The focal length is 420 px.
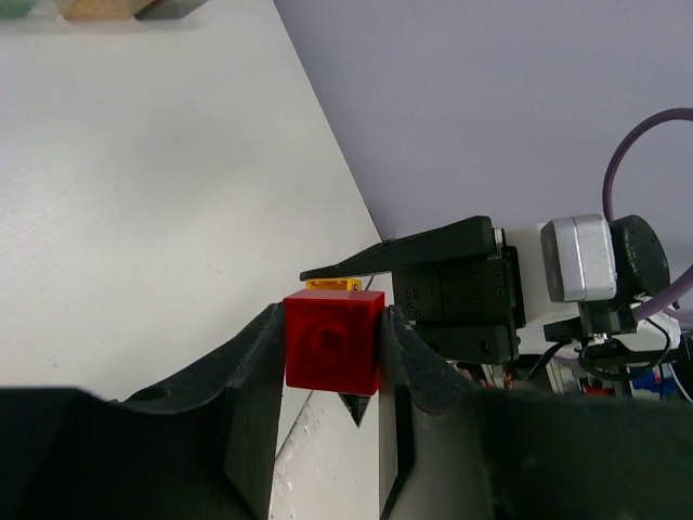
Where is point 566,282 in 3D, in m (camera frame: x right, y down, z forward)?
(0.110, 0.008, 0.206)

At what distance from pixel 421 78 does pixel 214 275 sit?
1.626ft

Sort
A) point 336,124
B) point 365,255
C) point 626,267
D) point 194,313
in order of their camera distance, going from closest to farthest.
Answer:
point 626,267
point 365,255
point 194,313
point 336,124

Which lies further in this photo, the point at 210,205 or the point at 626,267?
the point at 210,205

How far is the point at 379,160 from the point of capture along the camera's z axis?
0.831 m

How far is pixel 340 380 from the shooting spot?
142mm

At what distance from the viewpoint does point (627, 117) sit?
0.647 meters

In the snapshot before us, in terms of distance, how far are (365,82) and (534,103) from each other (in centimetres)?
28.8

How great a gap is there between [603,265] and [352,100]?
666mm

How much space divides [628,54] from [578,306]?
0.578m

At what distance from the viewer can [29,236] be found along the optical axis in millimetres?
329

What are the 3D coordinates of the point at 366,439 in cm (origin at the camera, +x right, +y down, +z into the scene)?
(4.0, 28.5, 69.7)

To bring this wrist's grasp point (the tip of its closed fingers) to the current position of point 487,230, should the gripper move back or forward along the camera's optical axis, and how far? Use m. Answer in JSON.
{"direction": "forward", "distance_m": 0.094}

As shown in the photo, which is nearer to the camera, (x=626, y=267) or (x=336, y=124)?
(x=626, y=267)

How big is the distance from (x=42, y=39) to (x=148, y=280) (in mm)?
228

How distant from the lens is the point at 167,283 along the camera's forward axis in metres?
0.428

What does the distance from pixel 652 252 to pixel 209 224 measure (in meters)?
0.417

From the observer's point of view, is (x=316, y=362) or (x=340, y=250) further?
(x=340, y=250)

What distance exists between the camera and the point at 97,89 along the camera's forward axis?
1.311 feet

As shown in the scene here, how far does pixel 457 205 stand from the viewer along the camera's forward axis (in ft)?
2.719

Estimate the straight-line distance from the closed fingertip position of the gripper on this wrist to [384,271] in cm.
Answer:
12.6

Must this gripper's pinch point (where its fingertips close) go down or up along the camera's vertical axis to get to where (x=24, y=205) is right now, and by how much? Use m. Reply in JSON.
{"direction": "up", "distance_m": 0.065}

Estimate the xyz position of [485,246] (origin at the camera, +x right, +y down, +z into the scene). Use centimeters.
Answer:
(8.2, -1.1, 24.1)

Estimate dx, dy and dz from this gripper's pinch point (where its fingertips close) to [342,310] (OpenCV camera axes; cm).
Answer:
(0.6, -0.2, -0.9)

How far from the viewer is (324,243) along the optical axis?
2.260 ft

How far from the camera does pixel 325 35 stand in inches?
28.95

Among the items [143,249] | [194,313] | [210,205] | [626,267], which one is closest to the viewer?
[626,267]
